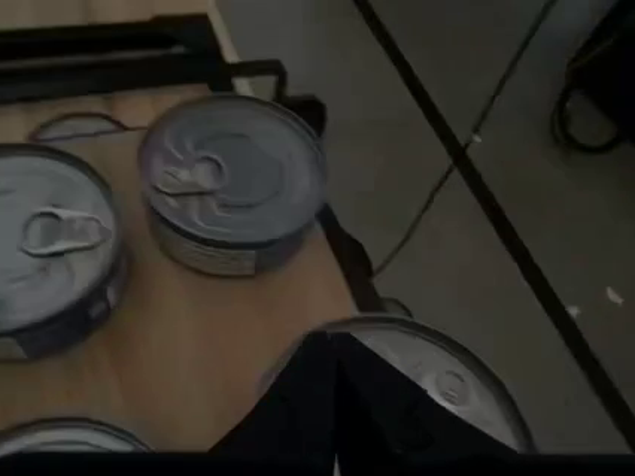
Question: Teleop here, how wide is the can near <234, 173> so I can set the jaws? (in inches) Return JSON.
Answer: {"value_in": 3.0}

